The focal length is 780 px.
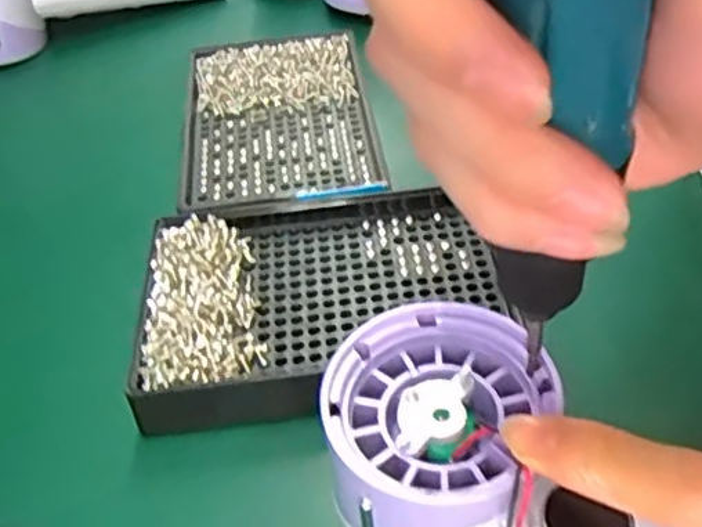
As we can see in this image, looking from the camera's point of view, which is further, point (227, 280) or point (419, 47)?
point (227, 280)

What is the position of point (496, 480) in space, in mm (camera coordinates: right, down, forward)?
(35, 52, 192)

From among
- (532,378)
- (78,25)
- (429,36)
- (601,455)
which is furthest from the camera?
(78,25)

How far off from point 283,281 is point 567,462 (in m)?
0.147

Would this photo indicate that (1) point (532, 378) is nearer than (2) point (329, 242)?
Yes

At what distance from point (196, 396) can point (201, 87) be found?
0.192 m

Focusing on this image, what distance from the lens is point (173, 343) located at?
0.270m

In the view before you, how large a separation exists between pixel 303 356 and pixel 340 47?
19.5 cm

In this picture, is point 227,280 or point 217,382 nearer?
point 217,382

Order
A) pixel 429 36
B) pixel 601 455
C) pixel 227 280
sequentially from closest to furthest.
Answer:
pixel 429 36 → pixel 601 455 → pixel 227 280

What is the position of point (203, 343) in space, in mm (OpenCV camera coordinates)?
(-49, 27, 268)

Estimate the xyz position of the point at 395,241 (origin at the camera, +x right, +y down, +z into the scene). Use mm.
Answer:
(18, -9, 311)

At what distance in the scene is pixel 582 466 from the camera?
0.177 metres

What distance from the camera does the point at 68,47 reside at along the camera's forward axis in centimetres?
47.2

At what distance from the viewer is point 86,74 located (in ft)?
1.535

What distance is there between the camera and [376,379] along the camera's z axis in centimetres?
22.4

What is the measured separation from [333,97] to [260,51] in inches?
2.00

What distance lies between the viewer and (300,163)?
351 millimetres

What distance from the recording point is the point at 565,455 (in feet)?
0.590

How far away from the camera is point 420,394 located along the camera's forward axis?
21.9 cm

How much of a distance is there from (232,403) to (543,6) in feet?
0.579

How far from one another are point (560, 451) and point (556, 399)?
0.078 feet

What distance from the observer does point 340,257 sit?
30.7 cm
